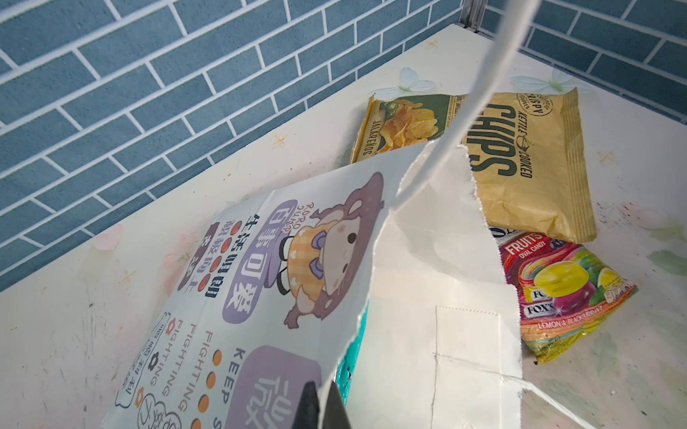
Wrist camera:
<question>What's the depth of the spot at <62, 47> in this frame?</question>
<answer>Roughly 29.7 centimetres.</answer>
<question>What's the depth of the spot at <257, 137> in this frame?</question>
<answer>Roughly 53.0 centimetres.</answer>
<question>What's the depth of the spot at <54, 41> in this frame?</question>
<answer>Roughly 29.2 centimetres.</answer>
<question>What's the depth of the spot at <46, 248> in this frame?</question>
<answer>Roughly 40.5 centimetres.</answer>
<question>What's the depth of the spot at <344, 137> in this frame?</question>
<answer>Roughly 48.6 centimetres.</answer>
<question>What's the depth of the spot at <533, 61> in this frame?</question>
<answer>Roughly 54.4 centimetres.</answer>
